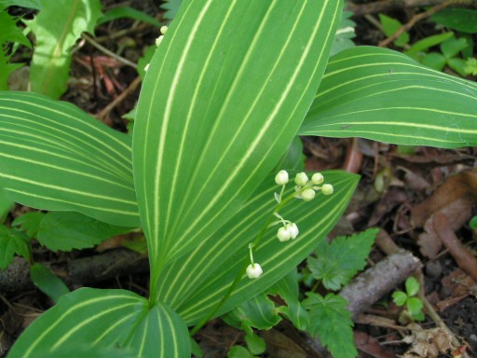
| the small green leaf sprout at <409, 301> width | 0.02m |
| the flower cluster at <287, 226> long side | 0.07m |
| camera range to the fallen leaf at <454, 220> | 0.67m |
| depth reading for the green stem at <244, 267> | 0.48m |
